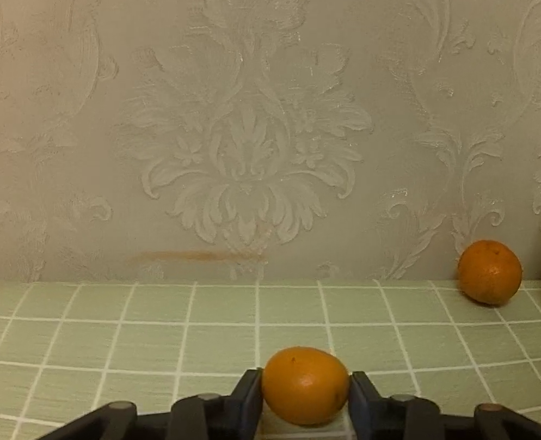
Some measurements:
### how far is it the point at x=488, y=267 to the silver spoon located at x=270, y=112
not in the image

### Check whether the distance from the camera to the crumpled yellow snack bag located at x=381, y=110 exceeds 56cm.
not in the image

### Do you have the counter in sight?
yes

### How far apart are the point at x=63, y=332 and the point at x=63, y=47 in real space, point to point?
16.4cm

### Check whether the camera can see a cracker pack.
no

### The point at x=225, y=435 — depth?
9.4cm

